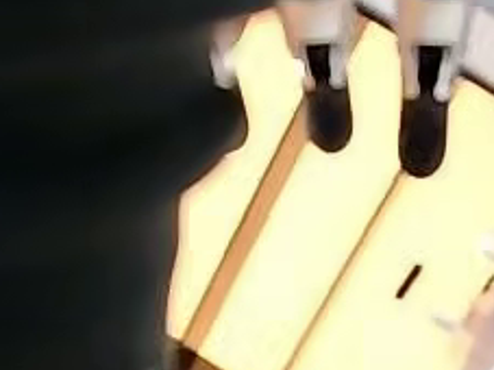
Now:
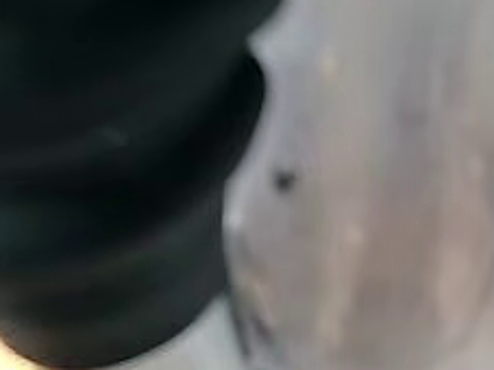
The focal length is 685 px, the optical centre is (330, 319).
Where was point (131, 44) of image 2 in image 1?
on the gripper
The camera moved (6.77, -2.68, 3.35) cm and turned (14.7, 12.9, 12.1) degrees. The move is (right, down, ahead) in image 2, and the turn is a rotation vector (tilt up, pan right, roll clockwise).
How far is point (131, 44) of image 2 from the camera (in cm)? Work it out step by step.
In image 1: it moves with the camera, so can't triangulate
Depth ≈ 6.1 cm
